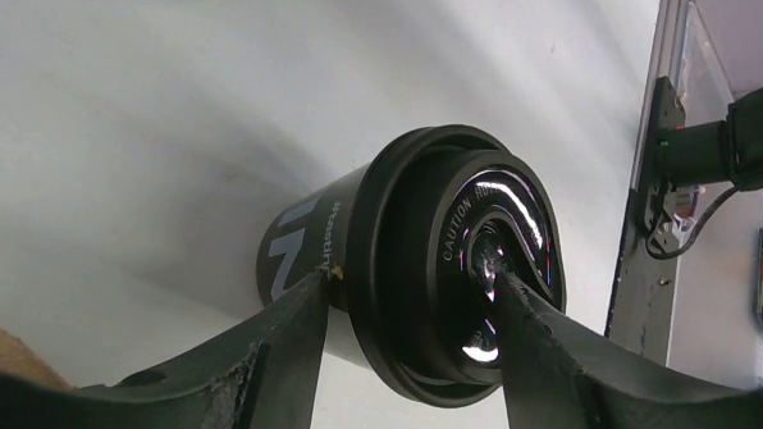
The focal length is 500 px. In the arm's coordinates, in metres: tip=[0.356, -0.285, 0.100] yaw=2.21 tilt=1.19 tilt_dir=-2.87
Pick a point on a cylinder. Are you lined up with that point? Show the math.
Cylinder: pixel (391, 232)
Where the gripper would land if it went straight down: (407, 286)
Error right in the picture ≈ -0.013 m
Error up in the picture ≈ 0.015 m
Picture right, in the arm's axes = (cos(yaw), sin(yaw)) = (cos(2.21), sin(2.21)) = (-0.597, 0.803)
Picture up, in the arm's axes = (-sin(yaw), cos(yaw)) = (-0.803, -0.597)
Move = error right × picture right + error up × picture up = -0.013 × (-0.597, 0.803) + 0.015 × (-0.803, -0.597) = (-0.004, -0.019) m
New position = tip + move = (0.356, -0.285) + (-0.004, -0.019) = (0.352, -0.304) m
Length of the move = √((-0.004)² + (-0.019)²) = 0.019 m
Lined up (within 0.02 m)? 0.019 < 0.02, so yes
